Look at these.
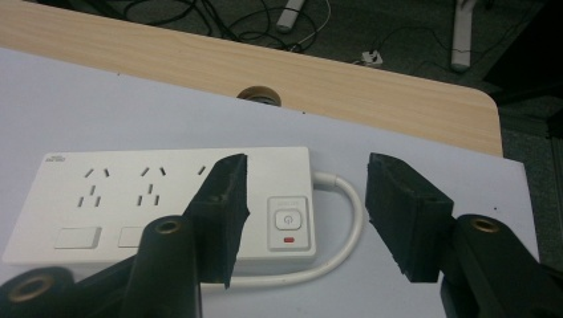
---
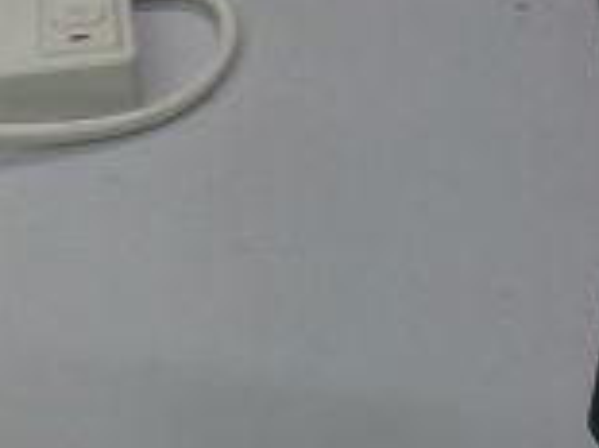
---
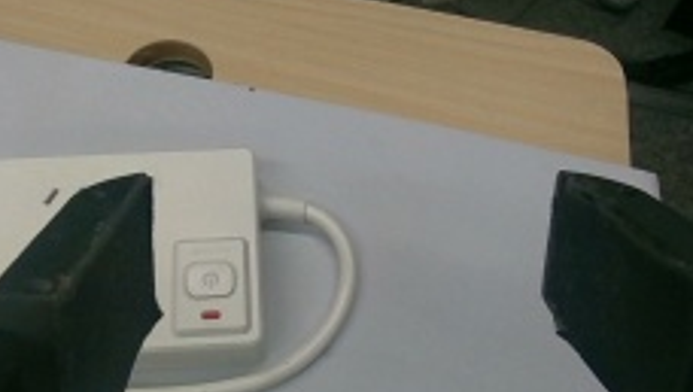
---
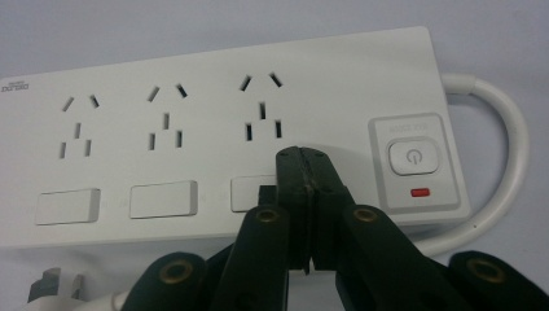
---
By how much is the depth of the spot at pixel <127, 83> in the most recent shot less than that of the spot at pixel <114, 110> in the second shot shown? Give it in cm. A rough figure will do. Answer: 15 centimeters.
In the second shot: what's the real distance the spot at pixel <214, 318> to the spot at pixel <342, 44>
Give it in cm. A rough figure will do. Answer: 13 centimeters.
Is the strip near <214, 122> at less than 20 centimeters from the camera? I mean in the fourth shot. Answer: Yep.
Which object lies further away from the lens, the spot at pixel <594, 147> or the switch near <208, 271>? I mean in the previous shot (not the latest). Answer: The spot at pixel <594, 147>.
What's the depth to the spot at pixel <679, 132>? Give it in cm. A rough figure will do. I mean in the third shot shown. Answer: 115 centimeters.
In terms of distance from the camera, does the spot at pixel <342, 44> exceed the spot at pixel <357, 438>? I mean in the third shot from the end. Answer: Yep.
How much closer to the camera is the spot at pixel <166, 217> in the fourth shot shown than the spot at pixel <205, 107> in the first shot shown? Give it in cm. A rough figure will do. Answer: 16 centimeters.
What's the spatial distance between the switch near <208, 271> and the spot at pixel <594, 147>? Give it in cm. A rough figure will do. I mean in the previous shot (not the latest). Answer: 22 centimeters.
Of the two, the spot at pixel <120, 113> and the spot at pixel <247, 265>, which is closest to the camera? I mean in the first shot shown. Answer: The spot at pixel <247, 265>.
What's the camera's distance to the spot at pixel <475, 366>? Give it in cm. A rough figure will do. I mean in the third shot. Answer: 27 centimeters.
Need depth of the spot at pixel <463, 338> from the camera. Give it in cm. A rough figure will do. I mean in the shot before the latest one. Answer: 28 centimeters.
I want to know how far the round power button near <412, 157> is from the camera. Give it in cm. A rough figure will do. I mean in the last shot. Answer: 11 centimeters.
